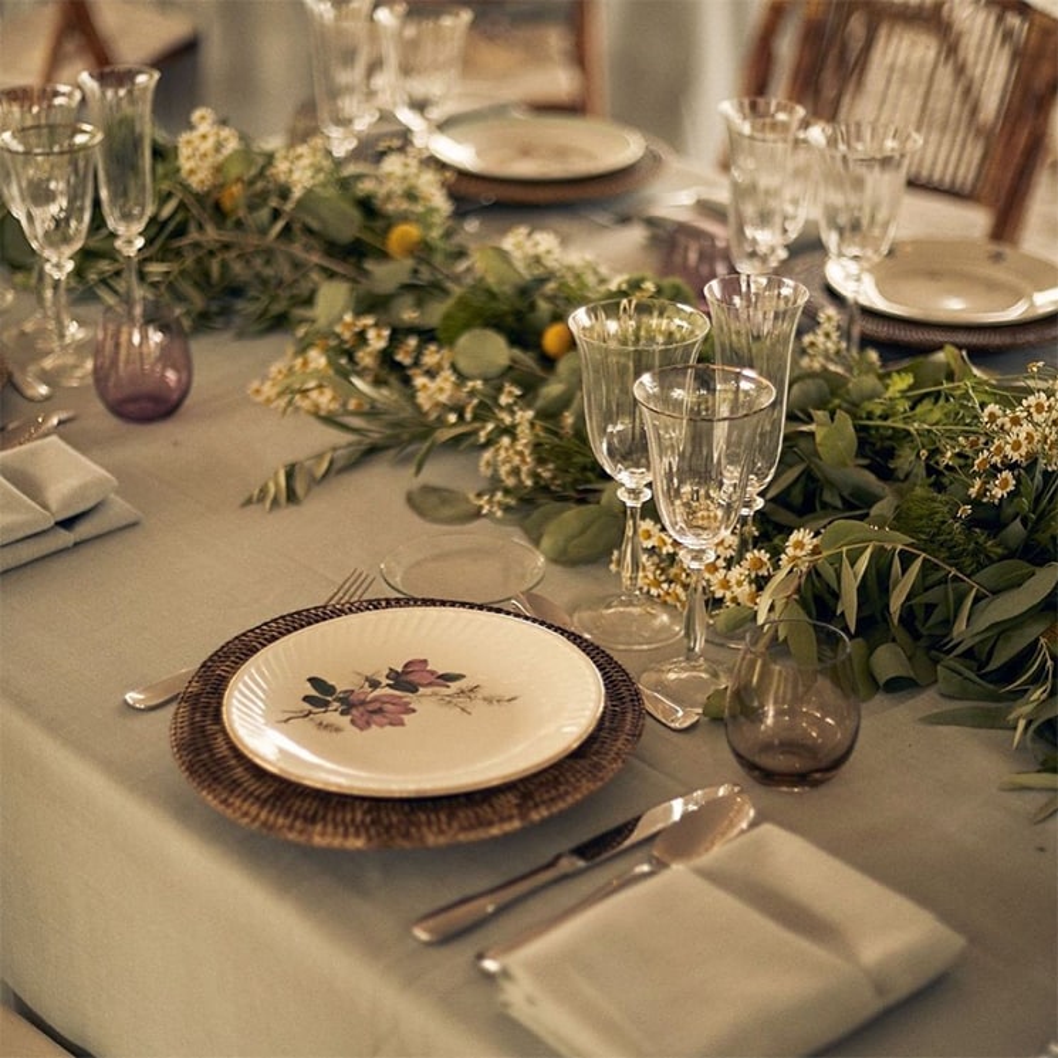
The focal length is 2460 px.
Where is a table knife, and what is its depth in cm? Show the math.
Position in the image: (563, 865)
Endpoints: (415, 936), (733, 783)
Size in pixels = √((733 − 415)² + (936 − 783)²) = 353 px
True size ≈ 22.0 cm
Depth = focal length × true size / size in pixels = 2460 × 22.0 / 353 = 153.3 cm
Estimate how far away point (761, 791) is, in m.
1.625
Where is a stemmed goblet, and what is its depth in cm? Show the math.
Position in the image: (764, 352)
Endpoints: (747, 548), (756, 276)
Size in pixels = √((756 − 747)² + (548 − 276)²) = 272 px
True size ≈ 20.0 cm
Depth = focal length × true size / size in pixels = 2460 × 20.0 / 272 = 180.9 cm
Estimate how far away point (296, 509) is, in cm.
202.8
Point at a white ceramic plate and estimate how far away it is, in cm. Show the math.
Position in the image: (413, 702)
Endpoints: (223, 713), (604, 693)
Size in pixels = √((604 − 223)² + (713 − 693)²) = 382 px
True size ≈ 25.8 cm
Depth = focal length × true size / size in pixels = 2460 × 25.8 / 382 = 166.1 cm
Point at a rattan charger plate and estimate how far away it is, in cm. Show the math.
Position in the image: (378, 813)
Endpoints: (173, 753), (621, 766)
Size in pixels = √((621 − 173)² + (766 − 753)²) = 448 px
True size ≈ 28.4 cm
Depth = focal length × true size / size in pixels = 2460 × 28.4 / 448 = 155.9 cm
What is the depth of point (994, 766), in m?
1.661
